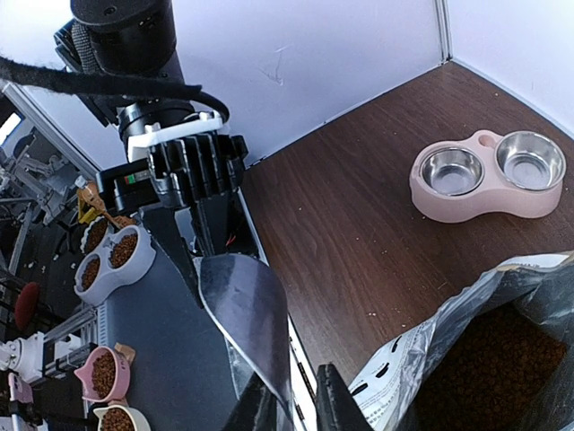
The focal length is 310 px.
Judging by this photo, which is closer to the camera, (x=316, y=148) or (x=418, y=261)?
(x=418, y=261)

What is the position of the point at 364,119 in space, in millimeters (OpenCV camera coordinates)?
(179, -228, 706)

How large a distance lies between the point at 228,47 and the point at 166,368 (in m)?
0.680

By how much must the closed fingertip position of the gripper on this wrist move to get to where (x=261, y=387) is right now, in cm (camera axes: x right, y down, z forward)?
(-1.0, -0.6, -1.7)

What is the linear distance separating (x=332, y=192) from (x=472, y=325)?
15.52 inches

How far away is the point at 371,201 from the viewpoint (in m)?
0.569

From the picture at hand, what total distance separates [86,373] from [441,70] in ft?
3.844

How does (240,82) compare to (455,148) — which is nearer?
(455,148)

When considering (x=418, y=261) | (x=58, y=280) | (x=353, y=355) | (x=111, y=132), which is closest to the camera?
(x=353, y=355)

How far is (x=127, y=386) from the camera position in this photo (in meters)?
0.500

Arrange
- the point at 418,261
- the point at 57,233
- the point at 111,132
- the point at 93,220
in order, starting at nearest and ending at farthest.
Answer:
the point at 418,261
the point at 111,132
the point at 93,220
the point at 57,233

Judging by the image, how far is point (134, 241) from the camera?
695 mm

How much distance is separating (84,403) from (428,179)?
922 millimetres

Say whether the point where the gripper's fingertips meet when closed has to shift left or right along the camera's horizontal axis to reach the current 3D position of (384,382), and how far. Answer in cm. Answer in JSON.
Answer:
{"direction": "right", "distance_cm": 7.6}

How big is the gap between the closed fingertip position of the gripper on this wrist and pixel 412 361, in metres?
0.078

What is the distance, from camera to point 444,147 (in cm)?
51.2

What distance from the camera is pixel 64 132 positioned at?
0.559m

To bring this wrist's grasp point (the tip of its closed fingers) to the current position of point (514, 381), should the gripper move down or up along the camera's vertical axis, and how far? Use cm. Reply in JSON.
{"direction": "down", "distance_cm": 11.3}

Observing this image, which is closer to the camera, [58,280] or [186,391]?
[186,391]

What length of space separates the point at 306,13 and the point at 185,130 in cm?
59.5

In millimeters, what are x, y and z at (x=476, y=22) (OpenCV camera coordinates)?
(476, -488, 574)

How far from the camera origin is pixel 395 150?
61.7 cm

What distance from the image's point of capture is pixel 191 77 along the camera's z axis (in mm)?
598

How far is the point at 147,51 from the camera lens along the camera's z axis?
14.8 centimetres

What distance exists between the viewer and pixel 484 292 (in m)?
0.148

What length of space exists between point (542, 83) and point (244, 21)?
68.8 centimetres

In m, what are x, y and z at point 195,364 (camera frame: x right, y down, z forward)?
(-0.179, 0.280, 0.502)
